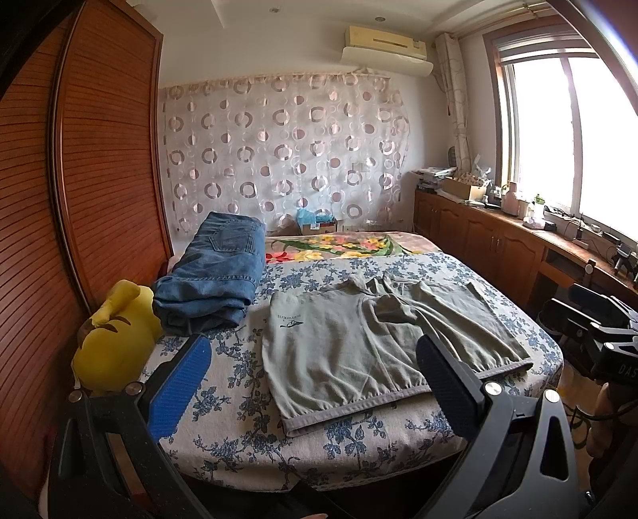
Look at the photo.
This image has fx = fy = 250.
In this photo, of the floral bed sheet at (239, 399) and the yellow plush toy at (116, 339), the more distant one is the yellow plush toy.
The z-distance from the camera to point (302, 428) is 8.5 in.
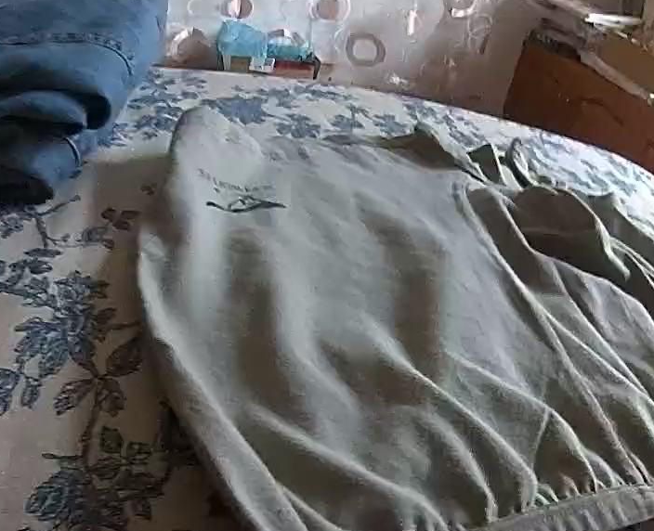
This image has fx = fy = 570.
In this photo, of point (422, 44) and point (405, 348), the more distant one is point (422, 44).
The z-distance from the camera to point (366, 453) is 5.6 in.
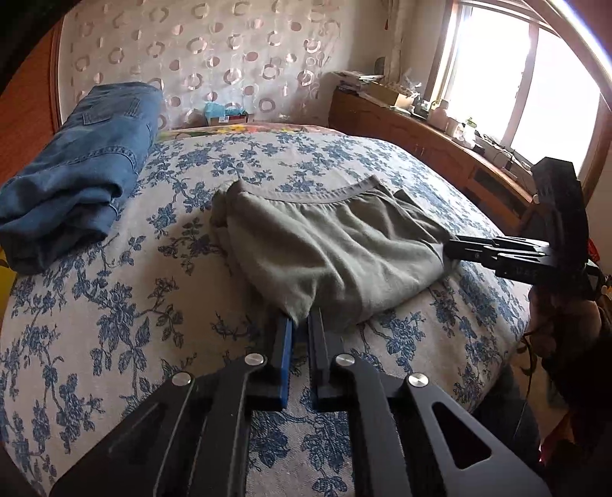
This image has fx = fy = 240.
In this photo, of point (326, 291) and point (440, 318), the more distant one is point (440, 318).
The z-distance from the camera to the folded grey-green cotton pants at (333, 248) is 5.7 in.
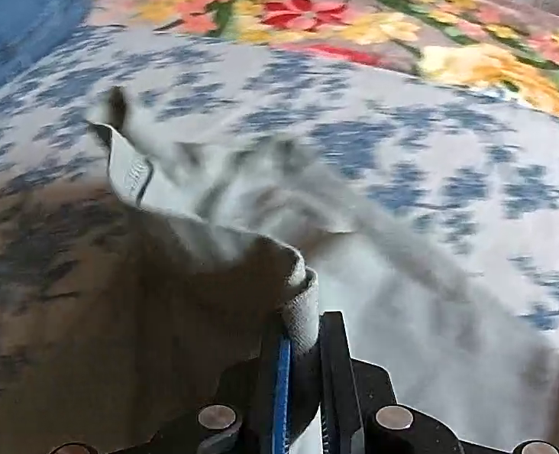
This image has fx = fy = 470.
In this photo, of the grey-green pants at (383, 299) and point (231, 410), the more distant one is the grey-green pants at (383, 299).
The z-distance from the camera to point (298, 148) is 9.9 in.
